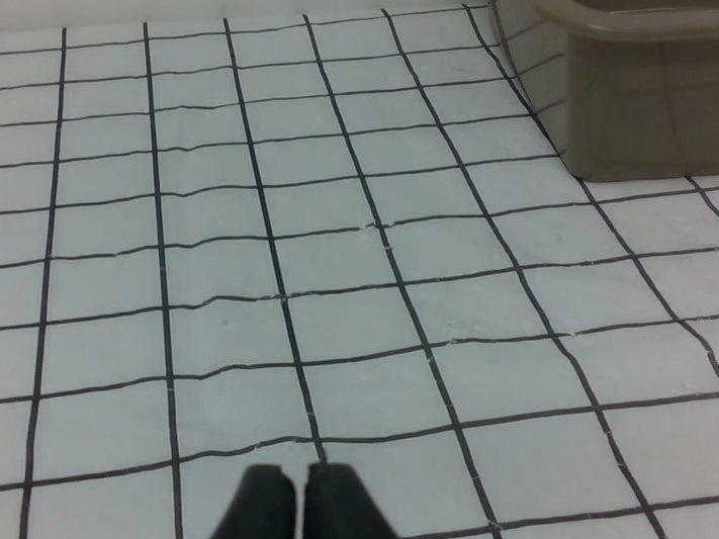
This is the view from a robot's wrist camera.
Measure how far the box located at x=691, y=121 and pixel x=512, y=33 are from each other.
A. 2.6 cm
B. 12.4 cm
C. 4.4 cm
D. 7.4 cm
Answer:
B.
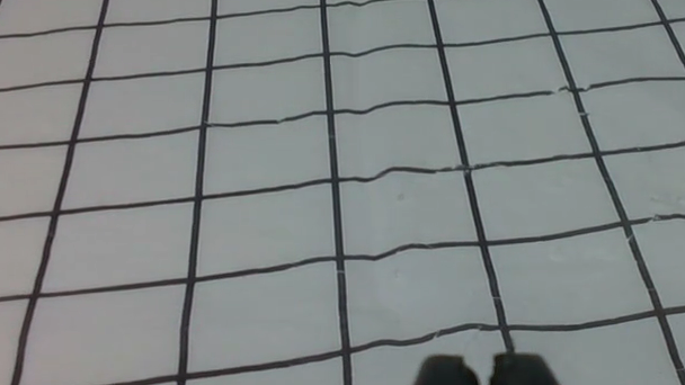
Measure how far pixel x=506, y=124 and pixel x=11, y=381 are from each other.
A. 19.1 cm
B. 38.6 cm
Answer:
A.
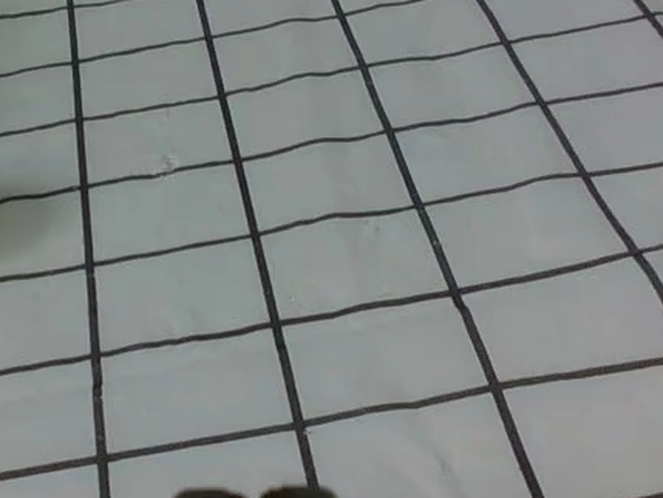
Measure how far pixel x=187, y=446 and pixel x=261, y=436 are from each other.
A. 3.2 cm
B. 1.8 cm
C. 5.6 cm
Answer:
B.
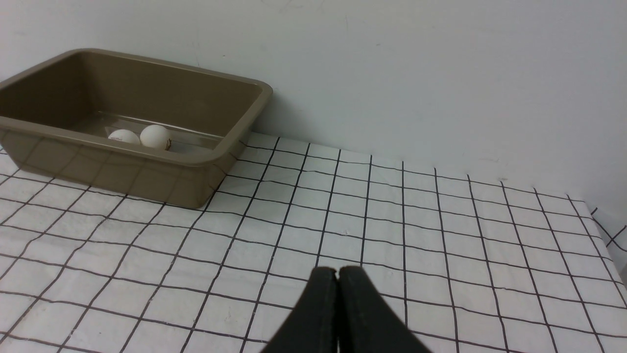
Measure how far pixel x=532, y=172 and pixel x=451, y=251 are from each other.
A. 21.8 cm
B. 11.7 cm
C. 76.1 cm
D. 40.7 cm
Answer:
A.
